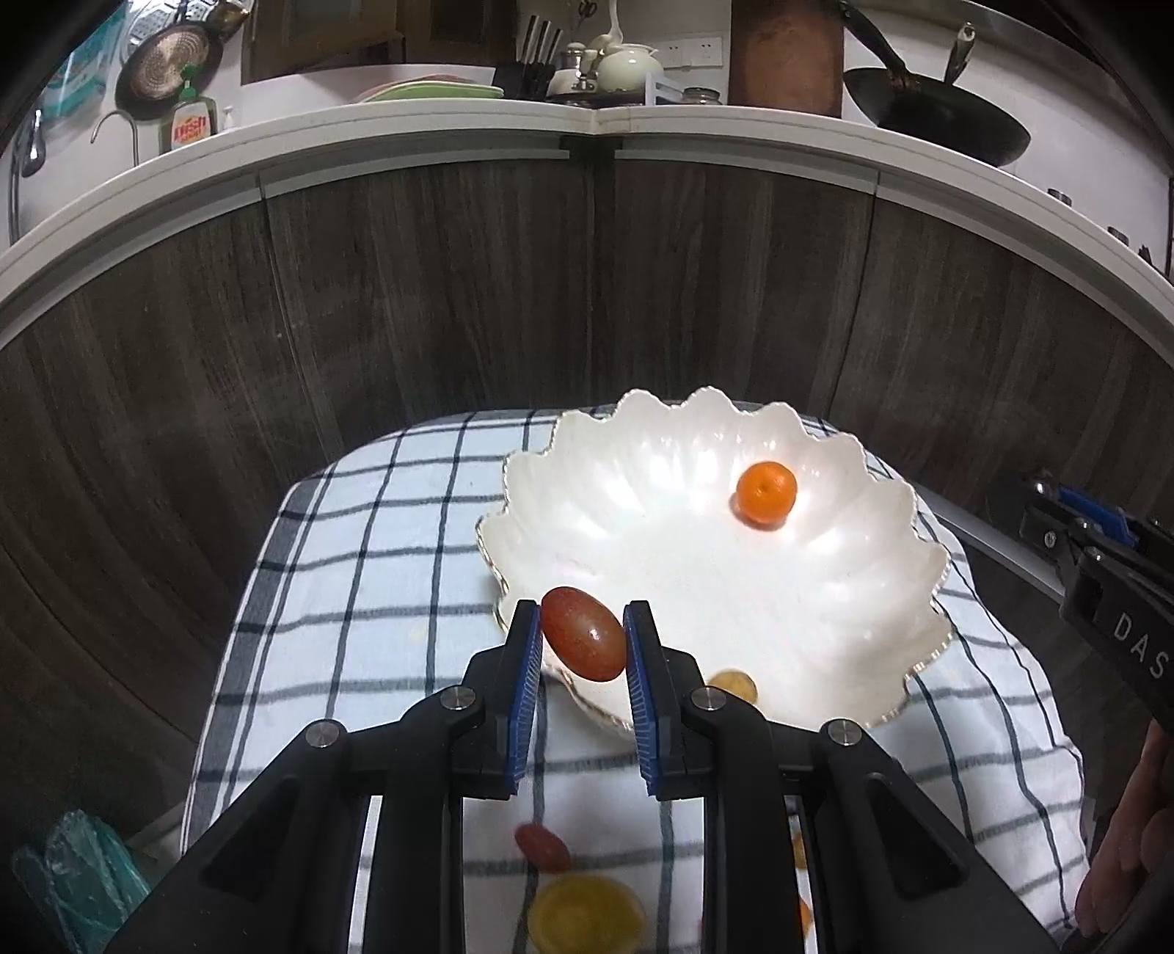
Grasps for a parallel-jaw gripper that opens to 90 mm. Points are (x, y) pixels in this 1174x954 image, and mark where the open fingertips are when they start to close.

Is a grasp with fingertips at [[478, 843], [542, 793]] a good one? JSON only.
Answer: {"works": false, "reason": "slips"}

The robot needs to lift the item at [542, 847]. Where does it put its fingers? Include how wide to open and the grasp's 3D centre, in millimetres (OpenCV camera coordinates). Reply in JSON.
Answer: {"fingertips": [[510, 872], [575, 824]], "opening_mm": 40, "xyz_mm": [-18, 162, 163]}

